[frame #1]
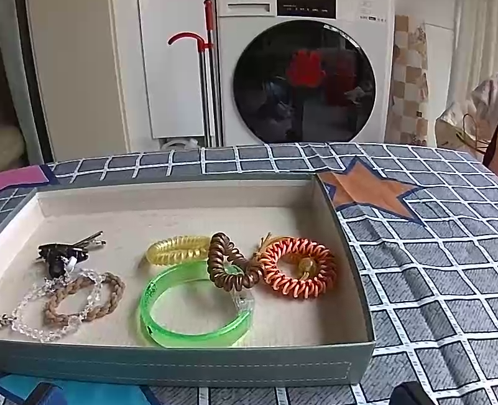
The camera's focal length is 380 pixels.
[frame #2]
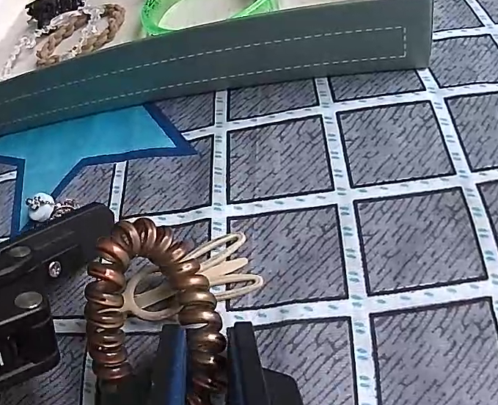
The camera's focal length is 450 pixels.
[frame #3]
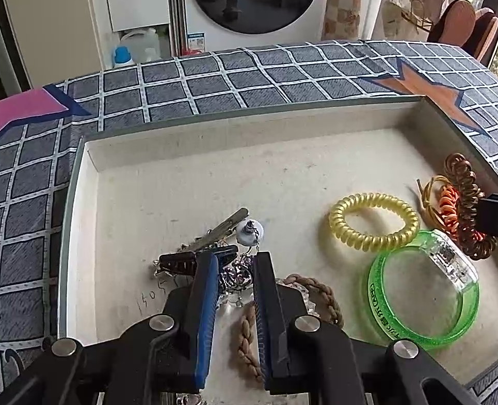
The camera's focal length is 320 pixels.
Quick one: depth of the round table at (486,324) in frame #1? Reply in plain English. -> It's about 23.0 centimetres away.
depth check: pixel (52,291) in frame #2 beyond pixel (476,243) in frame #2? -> Yes.
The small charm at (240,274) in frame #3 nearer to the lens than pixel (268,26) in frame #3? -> Yes.
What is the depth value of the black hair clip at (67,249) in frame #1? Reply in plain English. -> Around 28.4 centimetres.
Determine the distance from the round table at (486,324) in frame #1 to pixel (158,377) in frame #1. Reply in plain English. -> Best guess: 22.9 centimetres.
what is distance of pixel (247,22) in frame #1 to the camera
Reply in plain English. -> Estimated at 119.1 centimetres.
